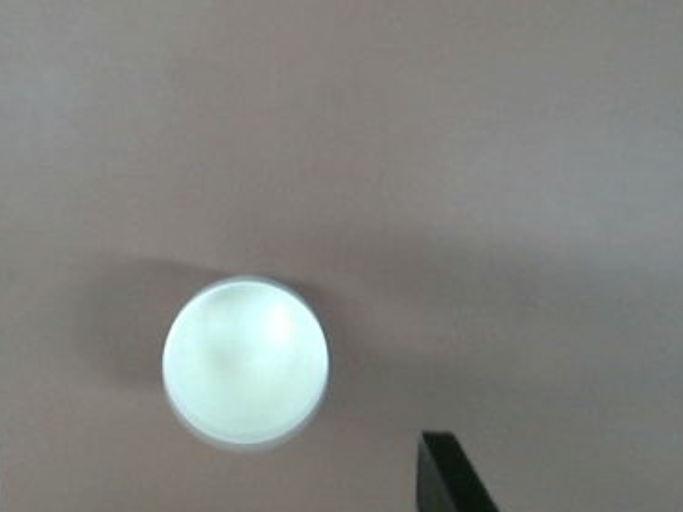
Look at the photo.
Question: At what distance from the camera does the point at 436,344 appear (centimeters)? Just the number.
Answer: 44

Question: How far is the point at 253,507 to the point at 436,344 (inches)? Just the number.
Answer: 6

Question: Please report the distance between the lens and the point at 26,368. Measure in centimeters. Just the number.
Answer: 40

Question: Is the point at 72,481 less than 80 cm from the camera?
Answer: yes

